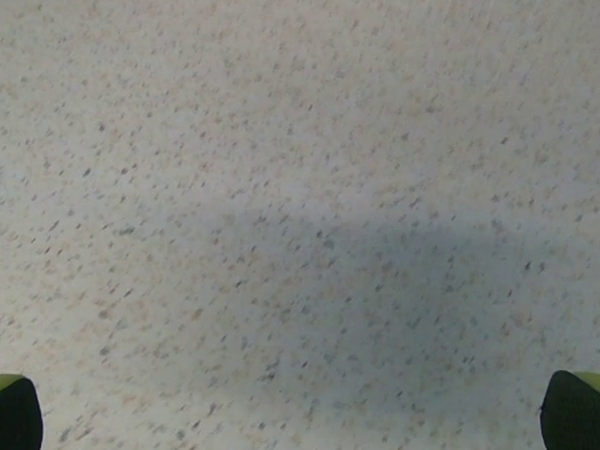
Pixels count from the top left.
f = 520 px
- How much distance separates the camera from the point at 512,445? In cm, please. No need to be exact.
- About 21cm.
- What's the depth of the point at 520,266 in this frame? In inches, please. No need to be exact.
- Estimated at 10in.
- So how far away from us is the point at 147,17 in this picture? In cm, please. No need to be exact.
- Depth: 35cm.
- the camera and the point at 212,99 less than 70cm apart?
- Yes
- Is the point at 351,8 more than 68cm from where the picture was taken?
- No
